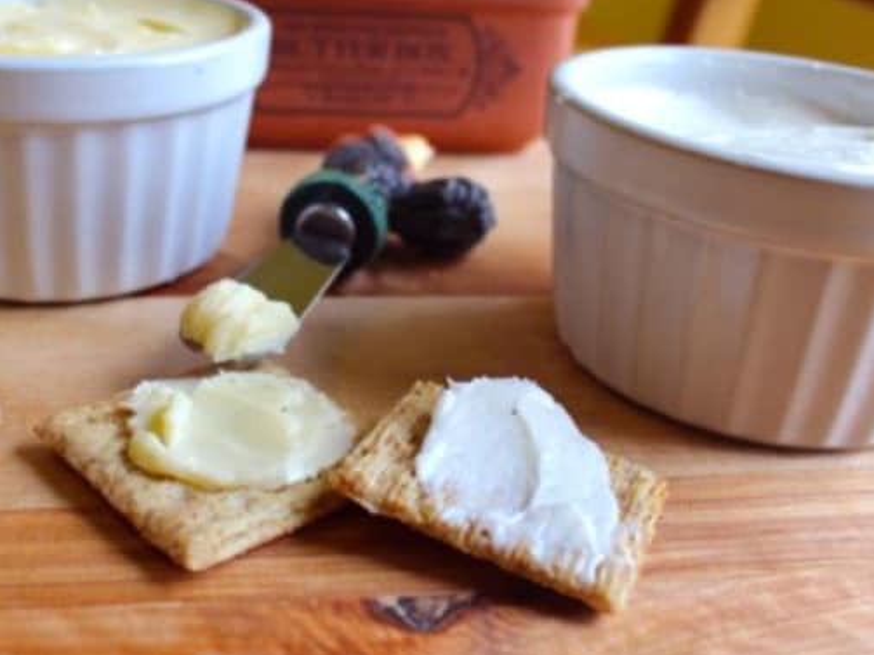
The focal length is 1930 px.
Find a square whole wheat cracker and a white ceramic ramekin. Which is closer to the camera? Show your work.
Square whole wheat cracker: at (417, 511), depth ~ 30.9 cm
White ceramic ramekin: at (46, 145), depth ~ 37.1 cm
Depths: 30.9 < 37.1
Closer: square whole wheat cracker
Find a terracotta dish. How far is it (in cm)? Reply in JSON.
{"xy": [386, 32], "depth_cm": 48.8}
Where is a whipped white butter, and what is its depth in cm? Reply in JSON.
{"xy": [784, 131], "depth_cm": 36.1}
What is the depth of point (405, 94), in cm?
49.8
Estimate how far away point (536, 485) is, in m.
0.31
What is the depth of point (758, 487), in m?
0.34
